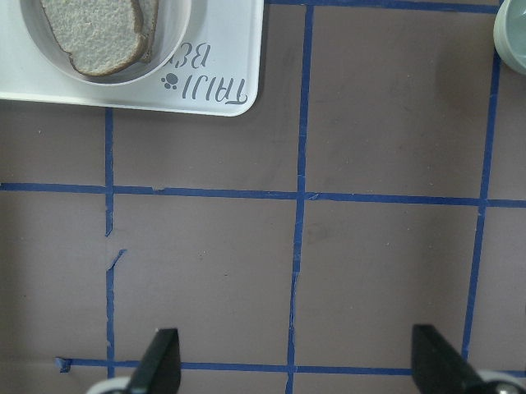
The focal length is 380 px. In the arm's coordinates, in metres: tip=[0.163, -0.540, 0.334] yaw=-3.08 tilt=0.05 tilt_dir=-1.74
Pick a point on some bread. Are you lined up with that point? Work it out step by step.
Bread: pixel (99, 32)
Spot straight below the gripper: (271, 225)
Gap right in the picture ≈ -0.191 m
Gap up in the picture ≈ 0.231 m
Picture right, in the arm's axes = (cos(yaw), sin(yaw)) = (cos(-3.08), sin(-3.08)) = (-0.998, -0.062)
Picture up, in the arm's axes = (-sin(yaw), cos(yaw)) = (0.062, -0.998)
Move = gap right × picture right + gap up × picture up = -0.191 × (-0.998, -0.062) + 0.231 × (0.062, -0.998) = (0.205, -0.219) m
Goal = tip + move = (0.163, -0.540) + (0.205, -0.219) = (0.368, -0.759) m
Length of the move = √(0.205² + (-0.219)²) = 0.300 m
Lined up (within 0.02 m)? 0.300 ≥ 0.02, so no
